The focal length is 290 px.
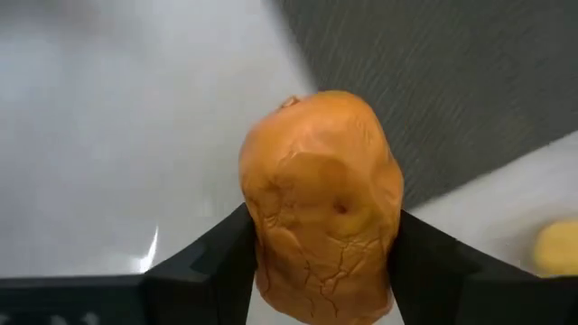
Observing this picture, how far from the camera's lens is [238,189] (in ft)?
0.569

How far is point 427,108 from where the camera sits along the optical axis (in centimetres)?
17.5

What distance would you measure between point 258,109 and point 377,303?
12.0 centimetres

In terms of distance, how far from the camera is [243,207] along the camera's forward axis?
10.0 centimetres

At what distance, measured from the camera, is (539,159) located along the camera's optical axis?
18.1cm

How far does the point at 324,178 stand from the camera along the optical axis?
0.235 ft

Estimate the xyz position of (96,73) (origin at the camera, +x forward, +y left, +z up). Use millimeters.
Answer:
(164, 111, 52)

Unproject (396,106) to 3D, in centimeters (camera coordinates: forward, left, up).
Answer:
(17.4, -6.2, 3.5)

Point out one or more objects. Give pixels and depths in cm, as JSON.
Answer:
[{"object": "wrinkled orange fruit", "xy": [321, 225], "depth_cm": 7.6}]

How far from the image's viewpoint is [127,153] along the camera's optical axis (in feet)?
0.553

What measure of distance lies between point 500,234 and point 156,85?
0.752 feet

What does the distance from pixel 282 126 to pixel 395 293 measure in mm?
62

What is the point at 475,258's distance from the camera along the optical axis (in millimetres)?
65

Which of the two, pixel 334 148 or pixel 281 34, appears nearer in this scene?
pixel 334 148

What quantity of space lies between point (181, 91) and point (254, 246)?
113mm

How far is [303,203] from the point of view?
0.074m

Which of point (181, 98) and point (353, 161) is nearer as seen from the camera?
point (353, 161)
